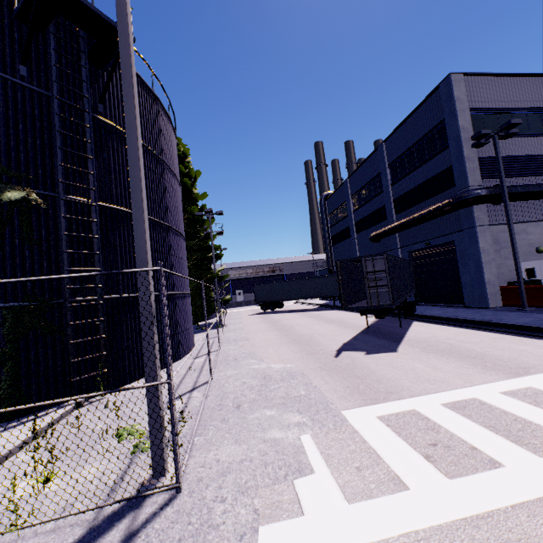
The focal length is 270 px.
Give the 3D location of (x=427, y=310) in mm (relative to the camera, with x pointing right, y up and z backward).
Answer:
(10268, -2546, -17906)

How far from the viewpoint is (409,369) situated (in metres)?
7.82

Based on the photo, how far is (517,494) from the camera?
320 cm

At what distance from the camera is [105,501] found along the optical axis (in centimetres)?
348

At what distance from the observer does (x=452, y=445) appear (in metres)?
4.23

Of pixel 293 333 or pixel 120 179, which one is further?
pixel 293 333

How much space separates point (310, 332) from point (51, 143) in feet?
46.0

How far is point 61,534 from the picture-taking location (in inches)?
127

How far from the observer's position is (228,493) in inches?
141

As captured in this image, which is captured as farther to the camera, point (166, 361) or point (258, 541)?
point (166, 361)

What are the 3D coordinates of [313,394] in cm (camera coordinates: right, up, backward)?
(102, -297, -659)

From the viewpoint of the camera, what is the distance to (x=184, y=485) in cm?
382

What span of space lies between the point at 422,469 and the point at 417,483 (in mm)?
311

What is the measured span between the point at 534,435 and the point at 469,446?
3.54ft

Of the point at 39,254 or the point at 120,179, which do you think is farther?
the point at 120,179

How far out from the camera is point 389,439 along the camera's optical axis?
15.0 ft

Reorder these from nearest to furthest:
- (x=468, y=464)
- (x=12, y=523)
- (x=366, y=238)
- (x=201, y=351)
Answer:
1. (x=12, y=523)
2. (x=468, y=464)
3. (x=201, y=351)
4. (x=366, y=238)

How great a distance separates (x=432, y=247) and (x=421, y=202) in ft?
12.0

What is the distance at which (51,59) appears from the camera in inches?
314

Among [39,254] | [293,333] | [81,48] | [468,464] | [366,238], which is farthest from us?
[366,238]

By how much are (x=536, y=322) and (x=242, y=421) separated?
1223 cm

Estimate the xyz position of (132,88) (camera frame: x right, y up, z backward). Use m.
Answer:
(-2.21, 2.92, -4.33)

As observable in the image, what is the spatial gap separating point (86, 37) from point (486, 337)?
17.6 meters
